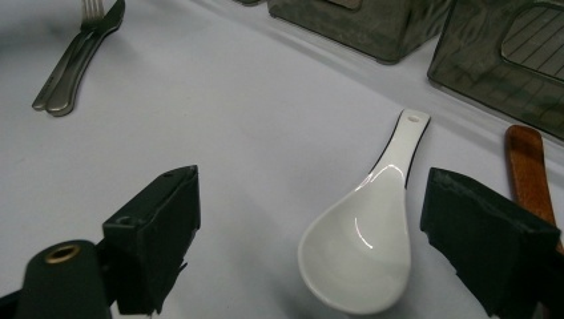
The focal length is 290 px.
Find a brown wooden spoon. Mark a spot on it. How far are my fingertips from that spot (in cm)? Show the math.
Where the fingertips would meet: pixel (304, 176), depth ≈ 11.2 cm
Brown wooden spoon: pixel (528, 173), depth ≈ 14.2 cm
Forward = object depth − fingertip depth = 14.2 − 11.2 = 3.0 cm
Right of the fingertips ≈ 11.4 cm
Down from the fingertips ≈ 0.0 cm
Total distance = √(forward² + right² + down²) = √(3.0² + 11.4² + 0.0²) = 11.8 cm
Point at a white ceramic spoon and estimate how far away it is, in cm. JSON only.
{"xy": [369, 245], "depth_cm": 11.9}
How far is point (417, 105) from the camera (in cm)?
18.8
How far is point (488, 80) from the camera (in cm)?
16.8
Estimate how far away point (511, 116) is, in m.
0.170
